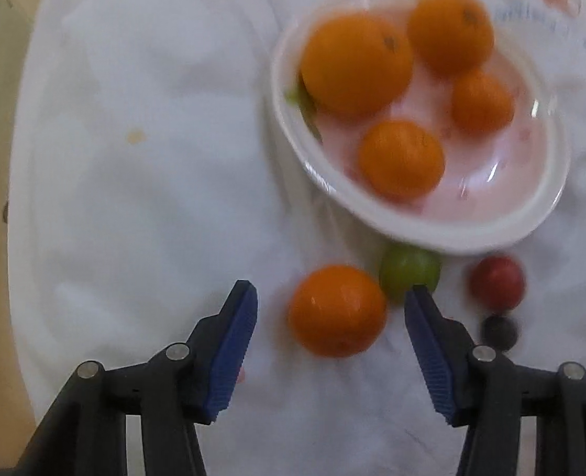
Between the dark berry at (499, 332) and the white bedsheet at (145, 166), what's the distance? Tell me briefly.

Looks like 20.5 centimetres.

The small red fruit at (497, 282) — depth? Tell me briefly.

About 14.1 centimetres from the camera.

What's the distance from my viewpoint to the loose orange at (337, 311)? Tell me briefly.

Maybe 12.3 centimetres.

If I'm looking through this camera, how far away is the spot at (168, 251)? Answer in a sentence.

It's roughly 14.4 centimetres from the lens.

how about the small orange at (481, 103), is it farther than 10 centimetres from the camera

Yes

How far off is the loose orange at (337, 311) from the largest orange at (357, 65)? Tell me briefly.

Around 11.2 centimetres.

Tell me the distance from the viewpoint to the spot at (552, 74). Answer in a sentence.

Its depth is about 16.8 centimetres.

